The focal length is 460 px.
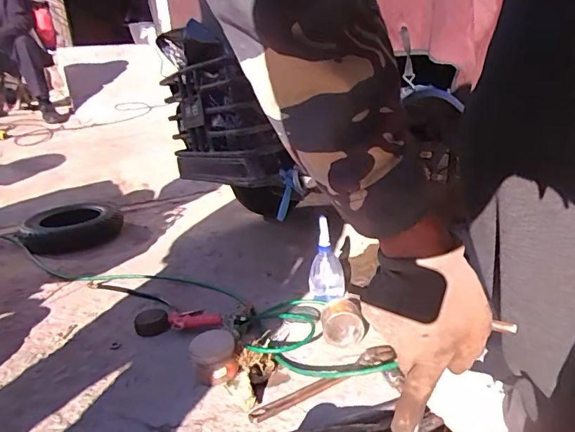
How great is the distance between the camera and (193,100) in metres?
1.153

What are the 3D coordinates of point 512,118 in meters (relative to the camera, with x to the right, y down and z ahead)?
(0.226, -0.098, 0.467)

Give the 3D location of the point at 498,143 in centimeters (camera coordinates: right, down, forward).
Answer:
(21.4, -7.3, 47.0)

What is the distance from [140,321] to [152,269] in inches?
12.21

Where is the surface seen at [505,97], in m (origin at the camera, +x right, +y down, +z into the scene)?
(0.218, -0.119, 0.465)

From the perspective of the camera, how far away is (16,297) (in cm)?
124.6

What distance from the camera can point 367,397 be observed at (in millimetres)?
804

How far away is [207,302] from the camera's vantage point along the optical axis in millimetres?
1131

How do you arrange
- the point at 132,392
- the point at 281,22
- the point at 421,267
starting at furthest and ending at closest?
the point at 132,392, the point at 421,267, the point at 281,22

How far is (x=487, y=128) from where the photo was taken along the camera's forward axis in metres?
0.474

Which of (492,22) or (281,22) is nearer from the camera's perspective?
(281,22)

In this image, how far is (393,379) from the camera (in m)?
0.805

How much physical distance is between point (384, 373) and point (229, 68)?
689 millimetres

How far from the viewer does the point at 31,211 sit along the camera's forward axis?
1803mm

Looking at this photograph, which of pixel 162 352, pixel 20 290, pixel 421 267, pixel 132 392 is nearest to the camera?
pixel 421 267

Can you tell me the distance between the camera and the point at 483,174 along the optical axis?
1.556 feet

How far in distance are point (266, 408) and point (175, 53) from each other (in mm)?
873

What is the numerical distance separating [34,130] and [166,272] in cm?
175.8

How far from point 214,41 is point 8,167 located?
69.22 inches

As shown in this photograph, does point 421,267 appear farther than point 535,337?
No

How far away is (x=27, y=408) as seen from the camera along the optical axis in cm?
83.0

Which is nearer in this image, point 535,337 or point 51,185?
point 535,337

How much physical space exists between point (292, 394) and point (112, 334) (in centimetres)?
46.7
